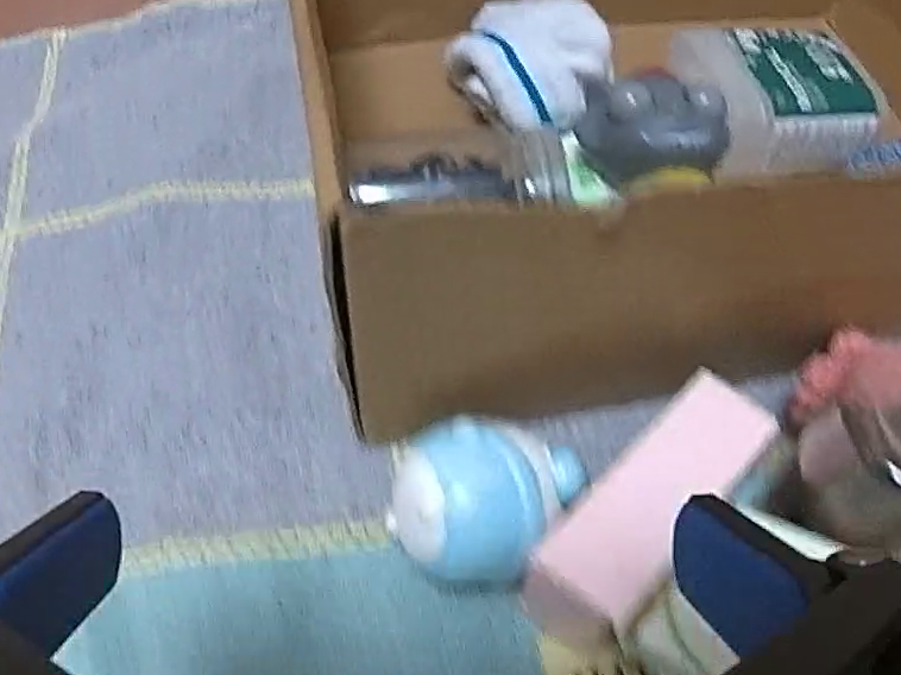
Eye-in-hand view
Suppose the length of the blue-and-white round toy minus the length of the cardboard box at (516, 313) came out above zero. Must something have gone wrong?
A: yes B: no
Answer: A
Would recording the width of the cardboard box at (516, 313) in place of the width of the blue-and-white round toy underestimate or overestimate the true width of the blue-and-white round toy?
A: underestimate B: overestimate
Answer: B
